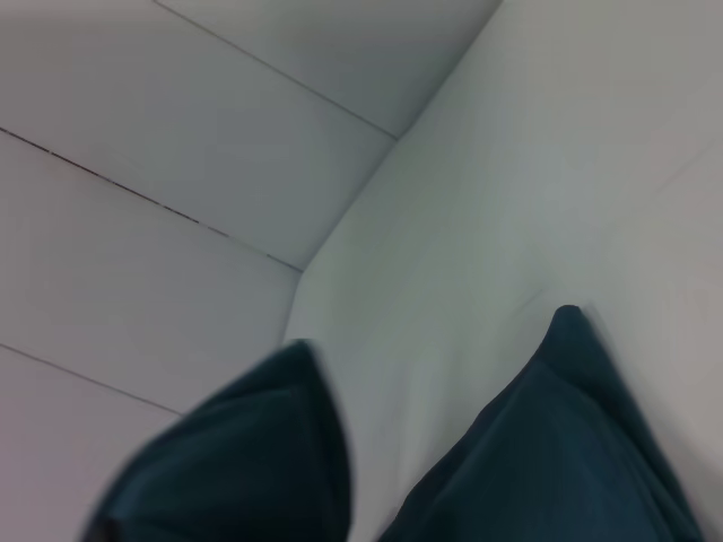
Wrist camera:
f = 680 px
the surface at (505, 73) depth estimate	32 in
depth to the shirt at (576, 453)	15 in
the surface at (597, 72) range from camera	23 in
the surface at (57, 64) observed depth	43 in
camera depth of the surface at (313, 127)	45 in
